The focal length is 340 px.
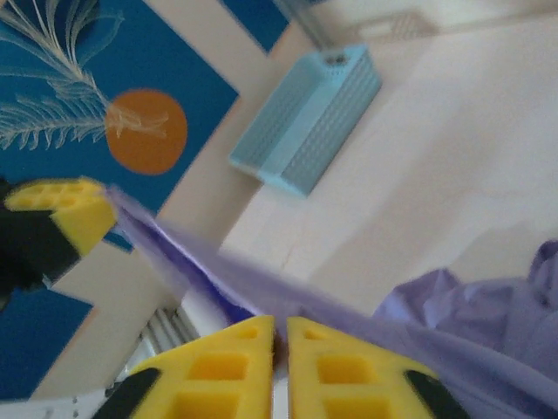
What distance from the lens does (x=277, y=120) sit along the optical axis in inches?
30.07

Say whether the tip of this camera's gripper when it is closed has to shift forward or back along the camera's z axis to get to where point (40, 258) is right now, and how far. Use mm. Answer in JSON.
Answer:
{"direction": "forward", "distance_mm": 119}

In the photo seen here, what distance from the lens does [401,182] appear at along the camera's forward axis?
49.9 cm

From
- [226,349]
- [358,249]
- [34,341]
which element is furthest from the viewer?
[34,341]

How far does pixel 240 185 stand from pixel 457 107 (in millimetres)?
470

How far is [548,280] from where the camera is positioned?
0.970ft

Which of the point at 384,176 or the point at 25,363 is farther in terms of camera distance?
the point at 25,363

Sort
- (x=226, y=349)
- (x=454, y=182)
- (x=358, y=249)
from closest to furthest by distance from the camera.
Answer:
1. (x=226, y=349)
2. (x=454, y=182)
3. (x=358, y=249)

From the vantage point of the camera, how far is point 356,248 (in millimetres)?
494

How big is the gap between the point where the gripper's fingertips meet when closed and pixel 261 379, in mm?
33

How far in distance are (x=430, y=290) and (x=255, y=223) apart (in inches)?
15.40

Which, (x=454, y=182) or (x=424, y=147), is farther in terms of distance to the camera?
(x=424, y=147)

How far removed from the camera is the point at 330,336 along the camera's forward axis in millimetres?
78

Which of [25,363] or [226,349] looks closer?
[226,349]

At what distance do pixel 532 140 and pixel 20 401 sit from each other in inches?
37.40

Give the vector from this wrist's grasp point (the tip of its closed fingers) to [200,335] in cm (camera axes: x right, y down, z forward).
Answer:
(-14.1, 19.5, 52.5)

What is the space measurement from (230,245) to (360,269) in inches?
12.49

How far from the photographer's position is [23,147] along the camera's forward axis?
1.835 ft

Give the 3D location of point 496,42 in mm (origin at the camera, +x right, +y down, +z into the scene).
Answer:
(333, -254, 515)

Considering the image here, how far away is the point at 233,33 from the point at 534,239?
643 mm

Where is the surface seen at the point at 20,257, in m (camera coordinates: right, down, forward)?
(-0.162, 0.030, 0.213)

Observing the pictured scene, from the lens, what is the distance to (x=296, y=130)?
75.7 cm

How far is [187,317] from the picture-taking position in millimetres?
694

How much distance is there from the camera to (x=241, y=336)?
0.08m

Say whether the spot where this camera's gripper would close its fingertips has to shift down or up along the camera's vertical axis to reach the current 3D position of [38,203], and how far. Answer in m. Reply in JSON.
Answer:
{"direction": "up", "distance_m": 0.037}

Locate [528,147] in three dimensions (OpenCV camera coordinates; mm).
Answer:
(298, -74, 402)

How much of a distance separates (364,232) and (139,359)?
0.54 m
